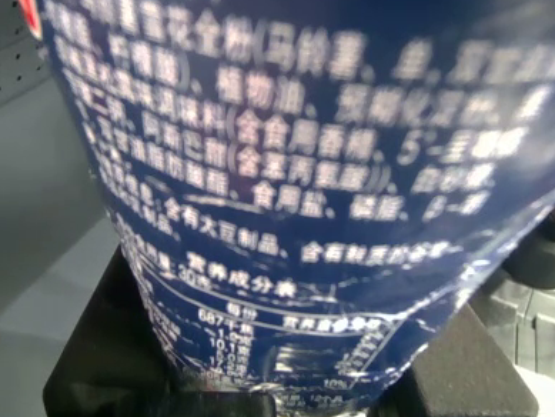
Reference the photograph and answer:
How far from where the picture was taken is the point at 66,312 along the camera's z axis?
291 mm

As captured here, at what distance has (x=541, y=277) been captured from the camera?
459 mm

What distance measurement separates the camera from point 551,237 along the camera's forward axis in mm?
442

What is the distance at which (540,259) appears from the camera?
44.8cm

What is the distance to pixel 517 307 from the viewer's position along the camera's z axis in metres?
0.450
